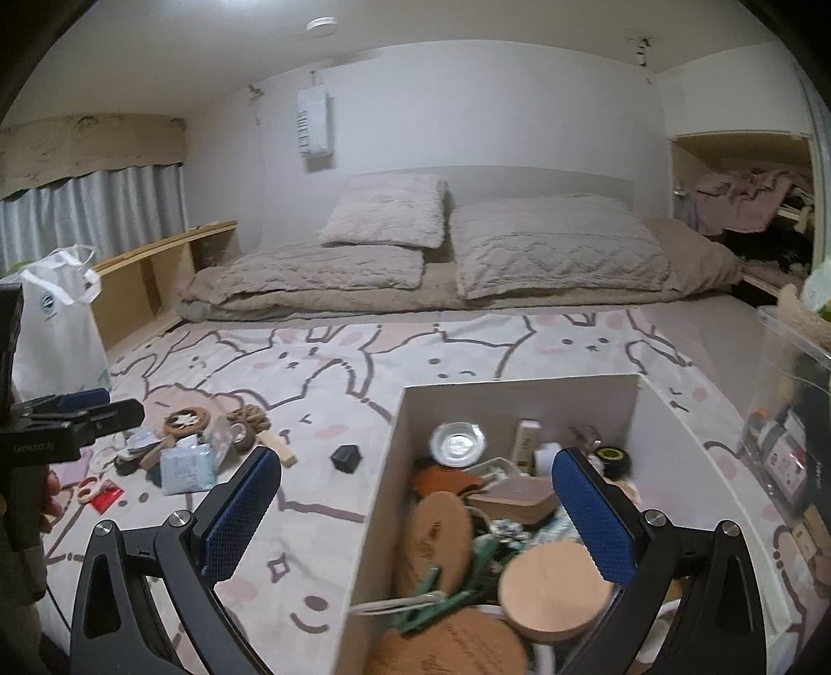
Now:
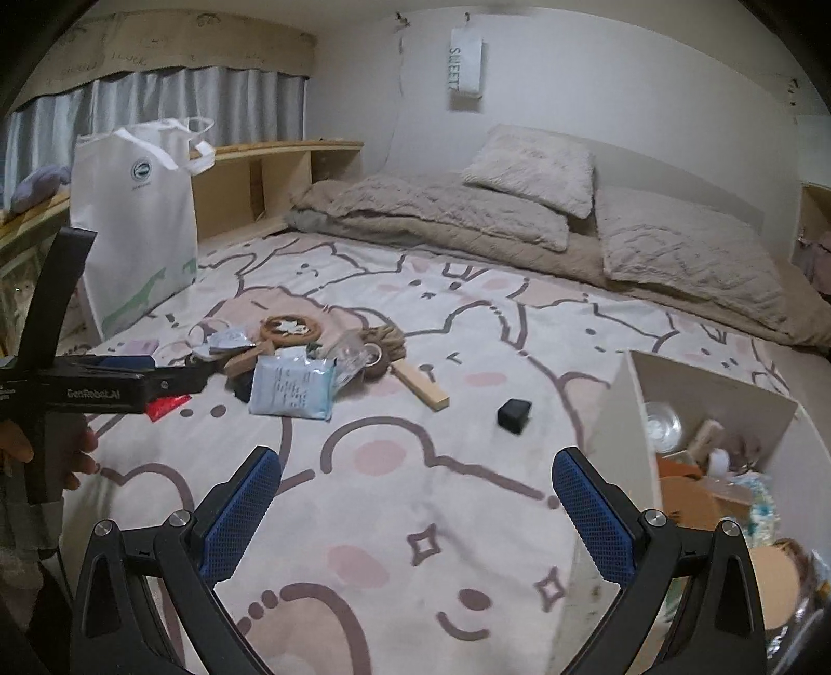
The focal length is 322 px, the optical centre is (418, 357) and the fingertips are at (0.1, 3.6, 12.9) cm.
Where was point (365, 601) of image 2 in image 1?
[244, 610]
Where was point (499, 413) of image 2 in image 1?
[332, 459]
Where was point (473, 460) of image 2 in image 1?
[313, 500]
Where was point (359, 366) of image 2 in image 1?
[229, 444]
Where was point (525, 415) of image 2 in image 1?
[355, 456]
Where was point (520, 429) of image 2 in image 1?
[352, 468]
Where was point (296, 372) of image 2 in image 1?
[187, 458]
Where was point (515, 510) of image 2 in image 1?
[344, 533]
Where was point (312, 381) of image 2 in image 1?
[199, 462]
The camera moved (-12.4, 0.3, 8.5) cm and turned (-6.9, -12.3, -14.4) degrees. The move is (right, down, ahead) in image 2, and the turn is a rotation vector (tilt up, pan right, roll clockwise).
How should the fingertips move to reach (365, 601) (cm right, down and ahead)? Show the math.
In image 1: (244, 610)
Lens distortion: too large to triangulate
Depth ≈ 16.3 cm
Right of the camera ≈ -3.5 cm
Down from the camera ≈ 15.9 cm
From the fingertips = (right, down, depth) - fingertips = (-3.5, 15.9, 16.3) - (0.1, 3.6, 12.9) = (-3.6, 12.3, 3.4) cm
Would the fingertips close on that exact spot? no
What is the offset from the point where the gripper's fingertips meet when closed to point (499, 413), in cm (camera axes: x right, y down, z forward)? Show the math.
In image 1: (332, 459)
Lens distortion: too large to triangulate
Depth ≈ 30.4 cm
Right of the camera ≈ 7.9 cm
Down from the camera ≈ 5.4 cm
From the fingertips = (right, down, depth) - fingertips = (7.9, 5.4, 30.4) - (0.1, 3.6, 12.9) = (7.8, 1.8, 17.5) cm
Would the fingertips close on that exact spot? no
